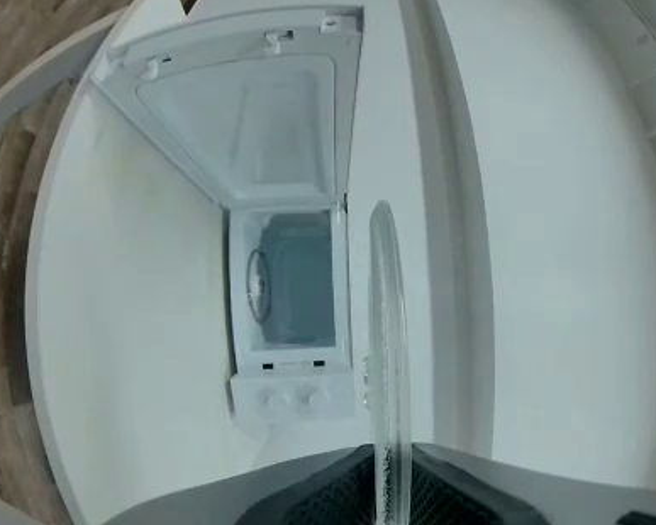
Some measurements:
The point at (397, 153) is how far from the point at (600, 285)? In m, please. Tell me briefly. 1.021 m or so.
Give me the direct distance from the point at (621, 300) to the point at (229, 419). In m, please. Tell me briefly. Straight line: 1.534 m.
What's the camera depth reading for the point at (580, 114)? In m, please. Tell me briefly. The depth is 0.918 m.
If I'm looking through this camera, how far away is the point at (497, 256)? In m, please. Tell me briefly. The point at (497, 256) sits about 0.727 m away.
what is distance of the point at (397, 153) to the camera
In m, please. Tell me briefly. 0.993 m or so.
Does the point at (253, 224) sit beyond the 0.3 m mark from the camera? (Y/N) Y
